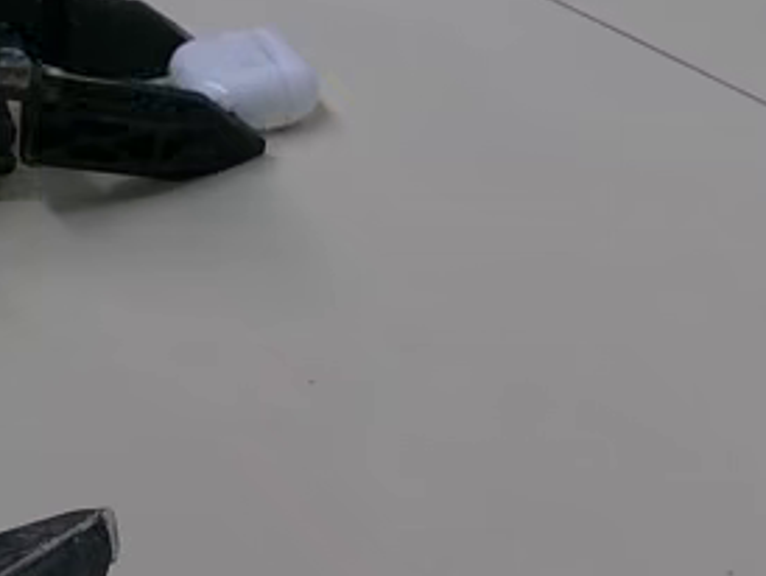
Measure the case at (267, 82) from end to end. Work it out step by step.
True size ~ 4.8 cm
Endpoints: (190, 39), (318, 110)
Size in pixels = sqrt((318 - 190)**2 + (110 - 39)**2) = 146 px
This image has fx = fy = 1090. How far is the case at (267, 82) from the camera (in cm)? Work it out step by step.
Depth = focal length * true size / size in pixels = 1090 * 4.8 / 146 = 35.8 cm
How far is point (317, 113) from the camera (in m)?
0.39
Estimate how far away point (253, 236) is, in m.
0.32
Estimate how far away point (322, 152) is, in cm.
36.4
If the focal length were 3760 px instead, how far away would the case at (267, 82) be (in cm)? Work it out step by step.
Depth = focal length * true size / size in pixels = 3760 * 4.8 / 146 = 123.6 cm
